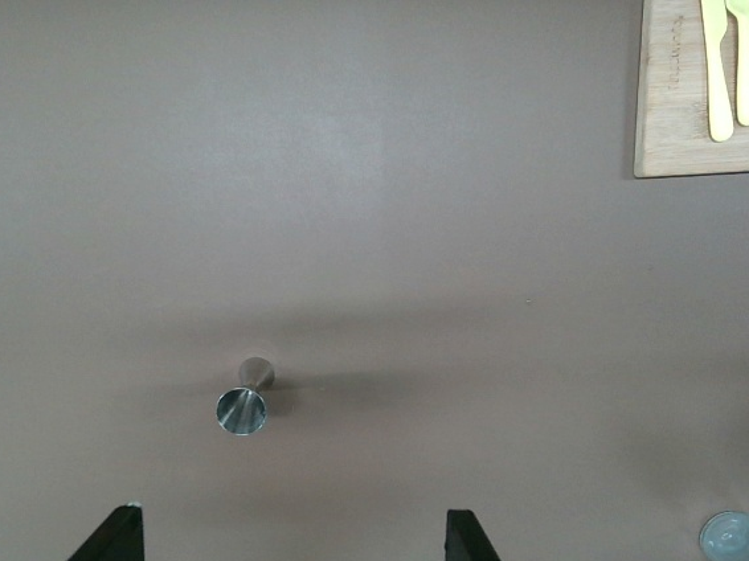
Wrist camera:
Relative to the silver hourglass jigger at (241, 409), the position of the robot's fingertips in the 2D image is lower.
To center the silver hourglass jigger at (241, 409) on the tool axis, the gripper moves 3 inches to the left and 2 inches down.
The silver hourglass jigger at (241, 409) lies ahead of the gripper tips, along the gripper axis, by 13 inches.
